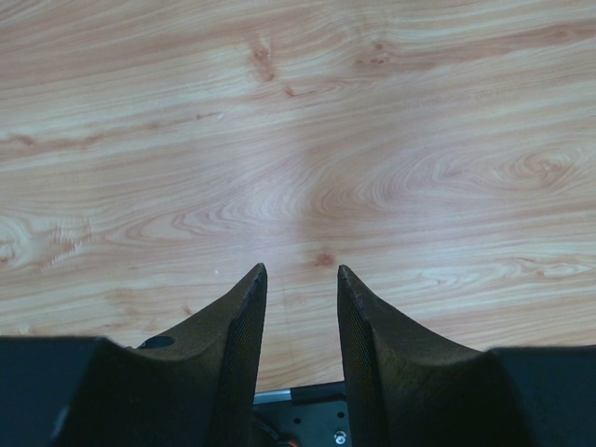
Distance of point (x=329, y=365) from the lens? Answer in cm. around 32.9 cm
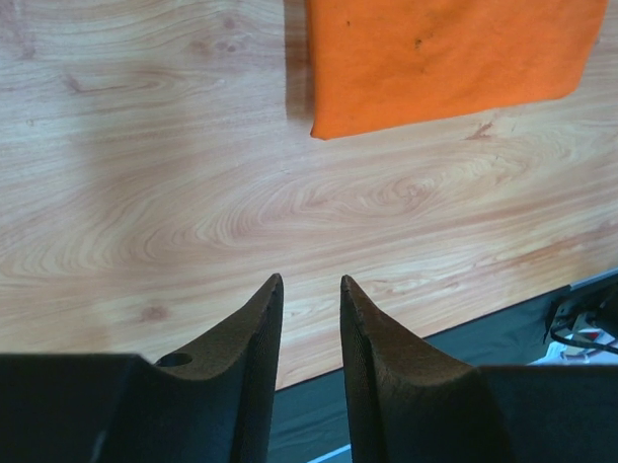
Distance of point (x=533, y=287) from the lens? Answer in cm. around 42.5 cm
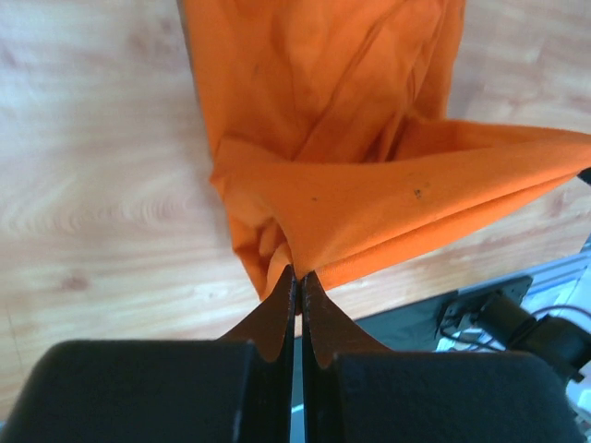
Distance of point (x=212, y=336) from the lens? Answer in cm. around 32.8 cm
